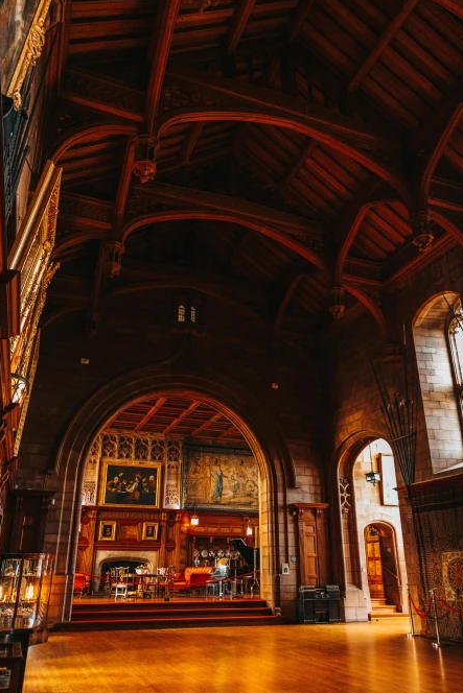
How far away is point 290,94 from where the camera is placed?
9.35m

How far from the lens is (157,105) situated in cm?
753

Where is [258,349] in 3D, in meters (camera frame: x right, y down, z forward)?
(0.73, 0.08, 14.29)

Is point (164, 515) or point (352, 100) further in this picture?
point (164, 515)

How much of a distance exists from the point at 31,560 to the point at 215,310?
773 cm

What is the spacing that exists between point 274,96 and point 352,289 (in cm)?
481

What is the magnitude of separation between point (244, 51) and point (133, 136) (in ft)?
8.88

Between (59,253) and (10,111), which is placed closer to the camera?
(10,111)

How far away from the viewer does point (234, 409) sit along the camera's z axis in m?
13.4

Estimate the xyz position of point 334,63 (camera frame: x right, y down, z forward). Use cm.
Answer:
(185, -506, 961)

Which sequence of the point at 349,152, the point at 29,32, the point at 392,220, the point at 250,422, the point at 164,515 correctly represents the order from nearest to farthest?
the point at 29,32 < the point at 349,152 < the point at 392,220 < the point at 250,422 < the point at 164,515

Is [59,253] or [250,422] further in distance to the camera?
[250,422]

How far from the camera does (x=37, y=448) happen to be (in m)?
11.5

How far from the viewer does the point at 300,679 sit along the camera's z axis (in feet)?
17.6

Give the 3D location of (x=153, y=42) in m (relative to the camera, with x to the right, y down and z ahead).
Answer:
(-1.04, -4.03, 7.12)

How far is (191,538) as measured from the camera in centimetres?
1953

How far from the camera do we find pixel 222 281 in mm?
14178

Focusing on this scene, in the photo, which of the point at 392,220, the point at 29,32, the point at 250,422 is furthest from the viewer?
the point at 250,422

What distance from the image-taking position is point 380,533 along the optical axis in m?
16.6

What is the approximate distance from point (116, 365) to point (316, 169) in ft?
21.0

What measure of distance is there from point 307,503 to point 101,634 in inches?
222

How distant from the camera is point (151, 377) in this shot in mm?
12916

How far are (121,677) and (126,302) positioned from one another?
9.35m
